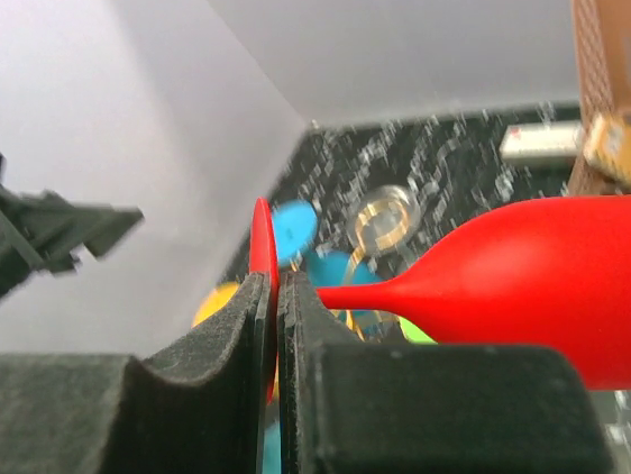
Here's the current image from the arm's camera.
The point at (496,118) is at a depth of 80.8 cm.
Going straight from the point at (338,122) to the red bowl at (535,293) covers 98.2 cm.
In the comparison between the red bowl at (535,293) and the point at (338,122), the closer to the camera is the red bowl at (535,293).
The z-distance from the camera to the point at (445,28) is 76.8 cm.
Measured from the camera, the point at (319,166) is 103.2 cm away.
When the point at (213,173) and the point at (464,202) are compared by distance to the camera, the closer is the point at (464,202).
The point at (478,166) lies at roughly 76.6 cm from the camera.
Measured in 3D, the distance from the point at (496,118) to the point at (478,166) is 11.4 cm.
